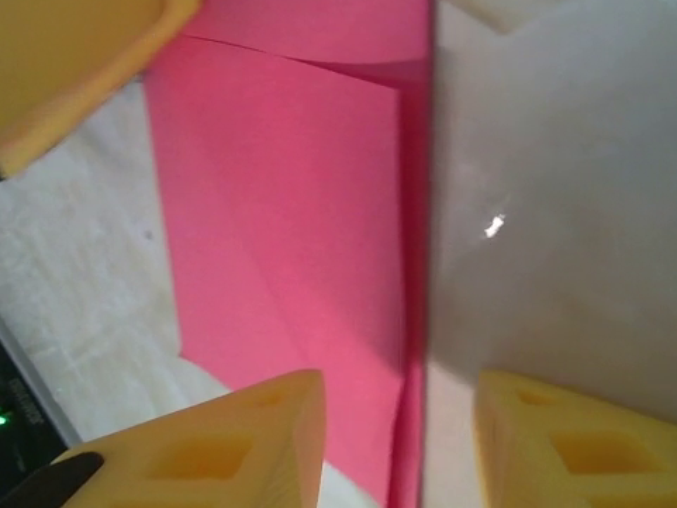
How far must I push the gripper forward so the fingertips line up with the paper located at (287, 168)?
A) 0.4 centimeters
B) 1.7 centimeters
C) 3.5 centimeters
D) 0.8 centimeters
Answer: C) 3.5 centimeters
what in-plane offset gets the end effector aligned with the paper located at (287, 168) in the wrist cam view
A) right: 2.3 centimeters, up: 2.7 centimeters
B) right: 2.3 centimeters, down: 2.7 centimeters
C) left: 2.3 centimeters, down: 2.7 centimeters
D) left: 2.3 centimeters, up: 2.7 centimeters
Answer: D) left: 2.3 centimeters, up: 2.7 centimeters
